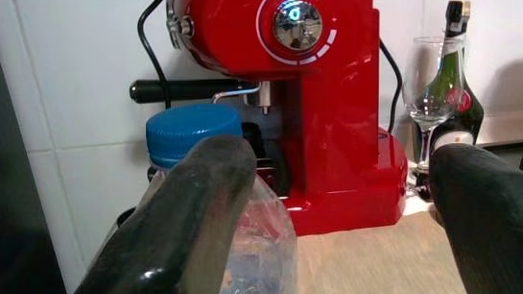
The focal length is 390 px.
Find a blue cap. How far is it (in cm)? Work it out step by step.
Position in the image: (176, 129)
Edges: (147, 148), (233, 108)
Size in the image = √((233 − 147)² + (148 − 108)²) = 95 px
True size ≈ 3.1 cm
Depth = focal length × true size / size in the image = 390 × 3.1 / 95 = 12.7 cm
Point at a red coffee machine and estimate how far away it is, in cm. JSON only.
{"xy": [295, 33], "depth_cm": 35.7}
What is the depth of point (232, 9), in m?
0.35
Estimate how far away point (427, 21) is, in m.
0.63
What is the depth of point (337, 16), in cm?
37.2
